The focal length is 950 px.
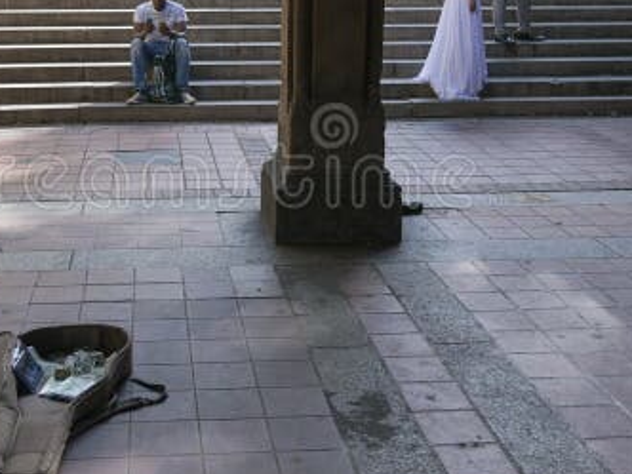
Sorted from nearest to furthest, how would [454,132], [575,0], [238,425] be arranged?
[238,425] → [454,132] → [575,0]

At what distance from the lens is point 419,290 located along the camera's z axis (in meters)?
5.10

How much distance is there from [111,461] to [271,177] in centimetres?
282

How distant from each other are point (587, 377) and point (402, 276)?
136 cm

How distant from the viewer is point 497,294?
16.6 feet

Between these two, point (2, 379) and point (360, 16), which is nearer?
point (2, 379)

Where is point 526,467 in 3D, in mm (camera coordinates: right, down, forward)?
(711, 783, 3459)

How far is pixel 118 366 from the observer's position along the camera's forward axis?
378 centimetres

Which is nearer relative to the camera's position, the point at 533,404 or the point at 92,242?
the point at 533,404

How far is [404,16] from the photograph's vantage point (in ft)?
37.8

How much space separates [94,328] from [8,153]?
14.4ft

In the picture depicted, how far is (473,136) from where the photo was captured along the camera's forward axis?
912cm

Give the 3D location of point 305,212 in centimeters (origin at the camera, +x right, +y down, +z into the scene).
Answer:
(-7, -15, 571)

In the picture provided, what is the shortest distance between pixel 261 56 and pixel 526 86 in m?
2.88

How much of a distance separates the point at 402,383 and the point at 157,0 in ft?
21.3

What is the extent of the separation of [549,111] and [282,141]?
16.8ft

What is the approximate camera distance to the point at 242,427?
363 centimetres

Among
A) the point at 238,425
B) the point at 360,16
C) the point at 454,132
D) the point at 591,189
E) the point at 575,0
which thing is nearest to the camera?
the point at 238,425

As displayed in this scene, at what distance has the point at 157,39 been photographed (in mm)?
9493

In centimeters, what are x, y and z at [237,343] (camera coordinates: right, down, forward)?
(-36, 48, 436)

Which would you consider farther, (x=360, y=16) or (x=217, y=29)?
(x=217, y=29)

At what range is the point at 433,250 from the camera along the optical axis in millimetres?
5749

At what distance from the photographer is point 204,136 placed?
28.9 ft
